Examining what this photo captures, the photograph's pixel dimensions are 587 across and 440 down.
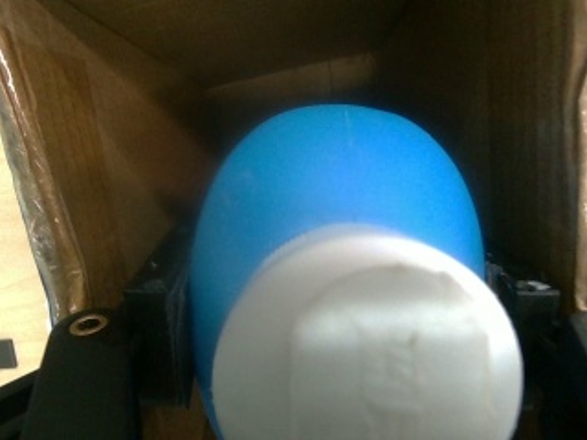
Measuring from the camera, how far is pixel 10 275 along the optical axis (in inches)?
10.42

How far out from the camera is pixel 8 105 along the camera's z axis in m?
0.067

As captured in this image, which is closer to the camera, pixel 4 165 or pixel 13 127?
pixel 13 127

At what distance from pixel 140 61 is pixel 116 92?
0.079 ft

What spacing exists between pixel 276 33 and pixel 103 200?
0.087m

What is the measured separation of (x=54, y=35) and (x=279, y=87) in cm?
14.7

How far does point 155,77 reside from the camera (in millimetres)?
128

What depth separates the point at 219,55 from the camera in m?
0.153

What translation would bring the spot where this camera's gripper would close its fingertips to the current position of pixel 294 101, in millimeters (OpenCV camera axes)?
(-6, -72, 104)

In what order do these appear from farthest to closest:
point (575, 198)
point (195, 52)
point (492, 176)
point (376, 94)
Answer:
point (376, 94) > point (195, 52) > point (492, 176) > point (575, 198)

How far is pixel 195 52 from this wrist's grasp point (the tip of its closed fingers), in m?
0.078

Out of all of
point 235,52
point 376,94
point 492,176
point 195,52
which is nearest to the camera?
point 492,176

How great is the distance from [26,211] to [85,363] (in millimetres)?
32

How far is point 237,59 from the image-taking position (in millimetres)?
168

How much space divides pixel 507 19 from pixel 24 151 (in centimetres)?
9.2

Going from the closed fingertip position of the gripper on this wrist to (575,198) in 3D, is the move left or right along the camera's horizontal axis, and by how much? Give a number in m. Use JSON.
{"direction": "right", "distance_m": 0.035}

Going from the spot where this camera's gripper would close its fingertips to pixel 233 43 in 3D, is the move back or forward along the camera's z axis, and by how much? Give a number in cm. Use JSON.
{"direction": "forward", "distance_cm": 2.3}

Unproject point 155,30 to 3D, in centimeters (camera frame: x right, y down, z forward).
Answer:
(-4.0, -5.4, 11.2)

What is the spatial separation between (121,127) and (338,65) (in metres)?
0.139

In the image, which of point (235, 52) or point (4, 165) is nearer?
point (235, 52)

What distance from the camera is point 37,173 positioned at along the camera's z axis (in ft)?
0.232

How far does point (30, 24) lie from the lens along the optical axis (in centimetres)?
7.2

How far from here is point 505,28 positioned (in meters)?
0.073

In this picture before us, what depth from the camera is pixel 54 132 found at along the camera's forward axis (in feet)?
0.250

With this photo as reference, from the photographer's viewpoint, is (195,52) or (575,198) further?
(195,52)

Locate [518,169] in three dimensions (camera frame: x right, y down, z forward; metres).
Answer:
(0.040, -0.009, 0.072)

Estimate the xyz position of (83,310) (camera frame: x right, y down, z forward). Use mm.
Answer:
(-36, 16, 67)
